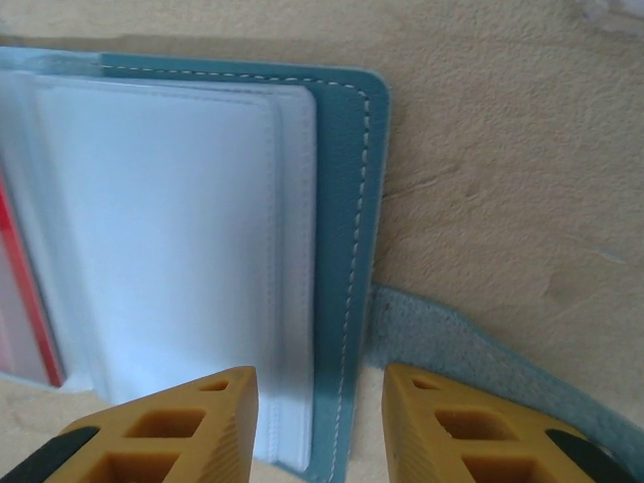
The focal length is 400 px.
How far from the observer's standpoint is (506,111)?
6.5 cm

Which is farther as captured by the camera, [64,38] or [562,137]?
[64,38]

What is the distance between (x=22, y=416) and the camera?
0.532 ft

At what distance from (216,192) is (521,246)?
60 millimetres

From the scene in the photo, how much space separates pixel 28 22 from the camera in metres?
0.09

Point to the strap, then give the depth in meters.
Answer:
[474,354], 0.081 meters

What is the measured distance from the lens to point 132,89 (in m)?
0.08

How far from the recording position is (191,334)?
3.96 inches

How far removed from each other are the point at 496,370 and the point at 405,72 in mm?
59

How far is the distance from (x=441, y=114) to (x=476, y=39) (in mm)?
12

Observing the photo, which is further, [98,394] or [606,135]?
[98,394]

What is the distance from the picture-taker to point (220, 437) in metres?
0.06

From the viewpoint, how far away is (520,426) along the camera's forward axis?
0.214ft

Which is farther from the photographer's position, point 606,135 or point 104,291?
point 104,291

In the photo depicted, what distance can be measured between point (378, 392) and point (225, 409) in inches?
1.64

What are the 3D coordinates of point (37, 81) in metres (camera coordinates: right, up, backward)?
(-0.062, 0.035, -0.085)

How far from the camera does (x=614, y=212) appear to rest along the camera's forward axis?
0.07 m

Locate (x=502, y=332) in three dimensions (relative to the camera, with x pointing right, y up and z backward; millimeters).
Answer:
(37, -18, -81)
